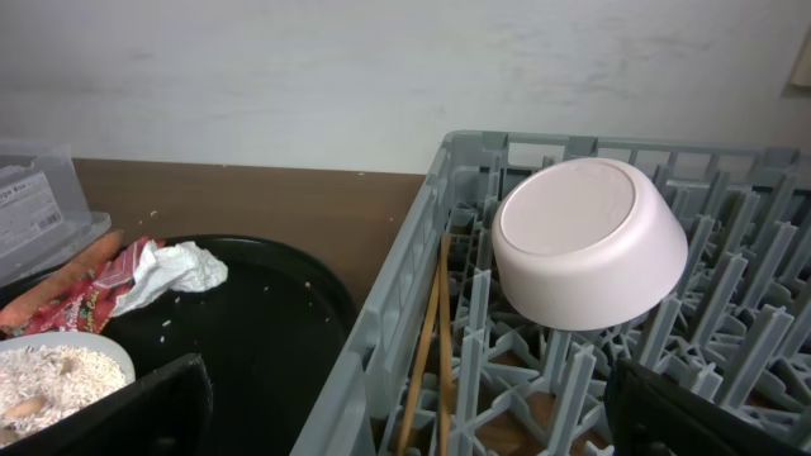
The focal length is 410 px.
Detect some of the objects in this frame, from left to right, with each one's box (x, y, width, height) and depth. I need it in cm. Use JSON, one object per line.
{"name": "bowl of rice", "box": [0, 332, 136, 116], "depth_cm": 28.6}
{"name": "carrot", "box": [0, 232, 123, 97], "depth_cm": 33.2}
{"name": "white bowl", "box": [0, 332, 136, 52], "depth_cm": 30.3}
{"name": "clear plastic container", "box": [0, 139, 110, 147], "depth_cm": 44.0}
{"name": "red wrapper", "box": [14, 237, 136, 99], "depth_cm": 35.2}
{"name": "black round tray", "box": [103, 234, 253, 221], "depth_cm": 33.6}
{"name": "crumpled white napkin", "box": [112, 241, 116, 76], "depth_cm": 37.5}
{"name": "gray plastic dish rack", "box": [293, 132, 518, 324], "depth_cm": 31.5}
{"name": "wooden chopstick", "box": [395, 267, 46, 189], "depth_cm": 30.2}
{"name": "wooden chopstick", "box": [438, 234, 16, 222], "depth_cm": 26.4}
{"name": "white bowl", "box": [492, 158, 196, 173], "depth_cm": 23.3}

